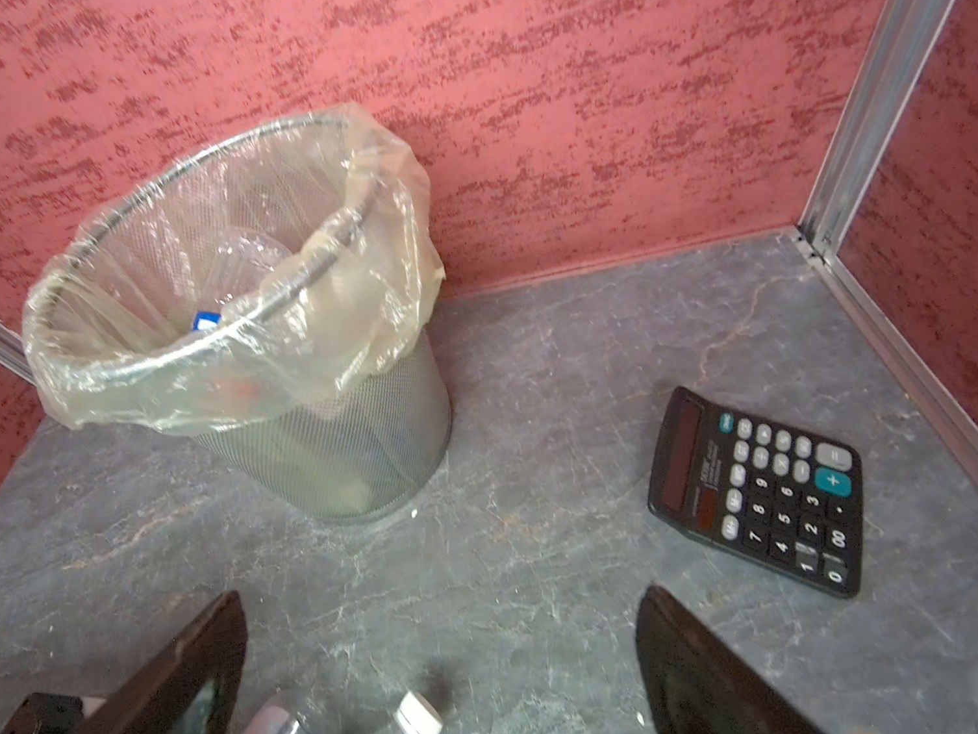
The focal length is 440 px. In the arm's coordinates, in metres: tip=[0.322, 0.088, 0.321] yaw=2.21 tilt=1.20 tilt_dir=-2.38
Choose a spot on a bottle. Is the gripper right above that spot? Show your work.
Bottle: at (418, 716)
Spot straight below the gripper: (562, 725)
Offset right in the image ≈ -0.094 m
Offset up in the image ≈ 0.005 m
Image right, in the arm's axes = (cos(yaw), sin(yaw)) = (cos(2.21), sin(2.21)) = (-0.597, 0.803)
Image up, in the arm's axes = (-sin(yaw), cos(yaw)) = (-0.803, -0.597)
Move = offset right * image right + offset up * image up = -0.094 * (-0.597, 0.803) + 0.005 * (-0.803, -0.597) = (0.052, -0.078) m
Goal = tip + move = (0.322, 0.088) + (0.052, -0.078) = (0.374, 0.010) m
Length of the move = sqrt(0.052^2 + (-0.078)^2) = 0.094 m
Lined up (within 0.02 m)? 0.094 >= 0.02, so no
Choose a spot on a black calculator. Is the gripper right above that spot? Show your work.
Black calculator: at (756, 483)
Spot straight below the gripper: (562, 725)
Offset right in the image ≈ 0.182 m
Offset up in the image ≈ 0.138 m
Image right, in the arm's axes = (cos(yaw), sin(yaw)) = (cos(2.21), sin(2.21)) = (-0.597, 0.803)
Image up, in the arm's axes = (-sin(yaw), cos(yaw)) = (-0.803, -0.597)
Move = offset right * image right + offset up * image up = 0.182 * (-0.597, 0.803) + 0.138 * (-0.803, -0.597) = (-0.219, 0.064) m
Goal = tip + move = (0.322, 0.088) + (-0.219, 0.064) = (0.103, 0.152) m
Length of the move = sqrt((-0.219)^2 + 0.064^2) = 0.228 m
Lined up (within 0.02 m)? 0.228 >= 0.02, so no
